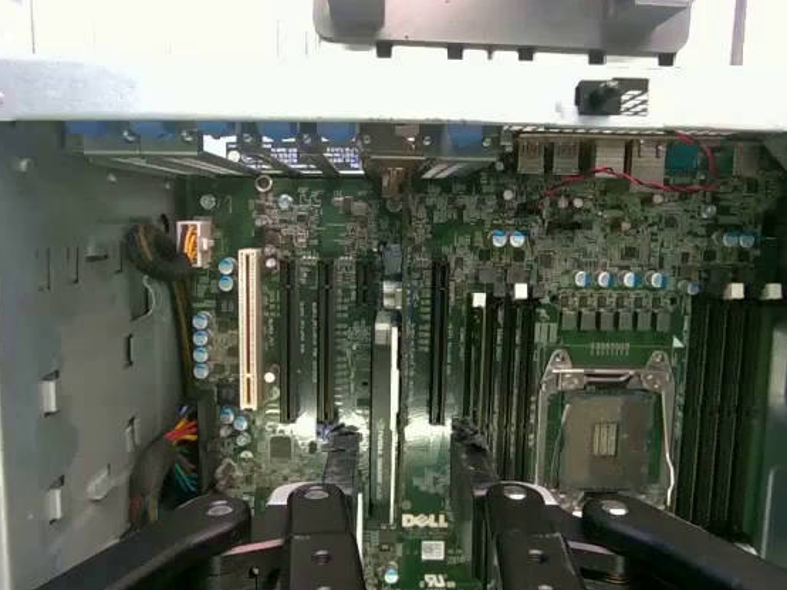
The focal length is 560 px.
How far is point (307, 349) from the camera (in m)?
0.308
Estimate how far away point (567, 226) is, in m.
0.294
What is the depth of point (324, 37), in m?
0.309
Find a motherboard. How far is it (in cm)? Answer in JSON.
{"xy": [510, 302], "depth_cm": 30.2}
